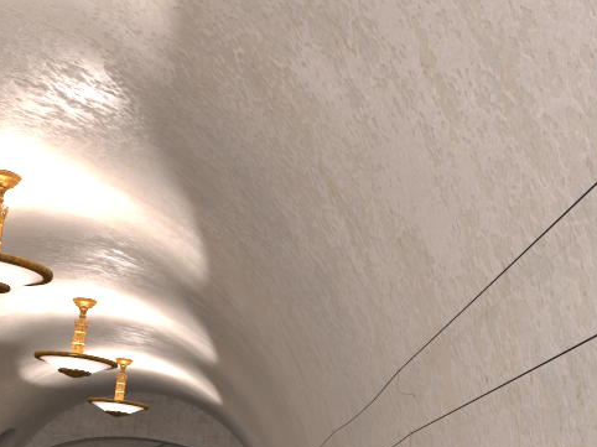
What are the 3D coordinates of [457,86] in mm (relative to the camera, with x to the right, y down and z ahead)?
(362, -311, 2563)

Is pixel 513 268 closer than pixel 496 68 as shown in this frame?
No

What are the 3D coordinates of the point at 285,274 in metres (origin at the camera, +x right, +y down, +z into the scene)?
(-0.08, 0.29, 6.30)

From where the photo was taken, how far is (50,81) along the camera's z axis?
6372mm

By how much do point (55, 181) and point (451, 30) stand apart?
6425mm

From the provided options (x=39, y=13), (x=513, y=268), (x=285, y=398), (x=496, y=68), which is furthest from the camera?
(x=285, y=398)

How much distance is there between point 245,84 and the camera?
4473 millimetres

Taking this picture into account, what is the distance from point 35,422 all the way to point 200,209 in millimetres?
15215

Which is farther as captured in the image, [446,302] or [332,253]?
[332,253]

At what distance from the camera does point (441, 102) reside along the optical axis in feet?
8.89

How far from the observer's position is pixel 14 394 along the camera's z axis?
59.2ft

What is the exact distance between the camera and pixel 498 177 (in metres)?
2.50

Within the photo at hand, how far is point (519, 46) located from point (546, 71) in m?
0.11

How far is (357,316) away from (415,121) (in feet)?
6.57

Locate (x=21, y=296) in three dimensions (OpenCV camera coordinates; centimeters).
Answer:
(-327, 86, 1282)

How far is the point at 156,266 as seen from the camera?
33.3 ft

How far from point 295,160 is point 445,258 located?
1525 millimetres

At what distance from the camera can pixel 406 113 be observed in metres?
3.01

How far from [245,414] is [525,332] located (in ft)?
44.5

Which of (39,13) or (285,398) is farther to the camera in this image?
(285,398)

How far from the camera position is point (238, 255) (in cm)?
730

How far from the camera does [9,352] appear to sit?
15.5 meters

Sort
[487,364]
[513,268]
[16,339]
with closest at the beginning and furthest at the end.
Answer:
[513,268], [487,364], [16,339]
